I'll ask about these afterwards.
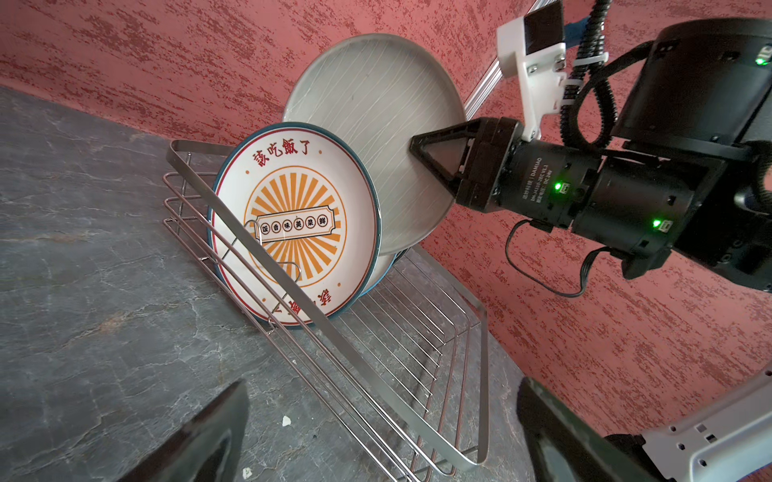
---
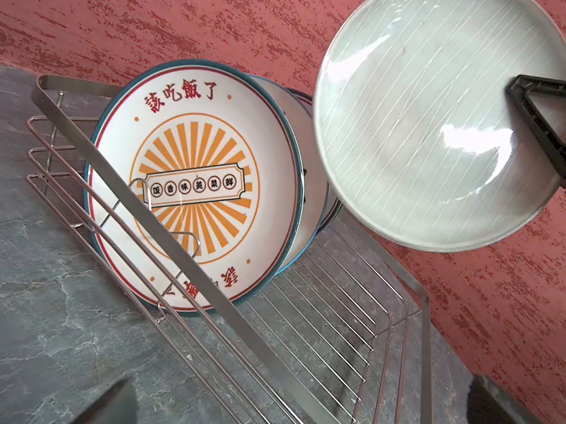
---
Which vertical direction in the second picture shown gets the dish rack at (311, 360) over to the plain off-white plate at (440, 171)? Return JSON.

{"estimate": "up"}

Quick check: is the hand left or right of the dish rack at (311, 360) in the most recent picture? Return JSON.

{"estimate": "left"}

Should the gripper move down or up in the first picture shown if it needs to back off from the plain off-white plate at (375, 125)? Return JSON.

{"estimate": "down"}

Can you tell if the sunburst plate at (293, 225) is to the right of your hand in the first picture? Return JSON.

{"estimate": false}

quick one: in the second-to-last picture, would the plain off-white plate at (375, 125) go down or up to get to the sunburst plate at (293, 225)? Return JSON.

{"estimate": "down"}

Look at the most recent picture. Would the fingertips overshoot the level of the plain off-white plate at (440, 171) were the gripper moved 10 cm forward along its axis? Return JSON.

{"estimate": false}

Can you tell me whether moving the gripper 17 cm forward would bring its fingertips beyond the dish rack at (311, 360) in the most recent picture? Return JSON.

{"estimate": false}

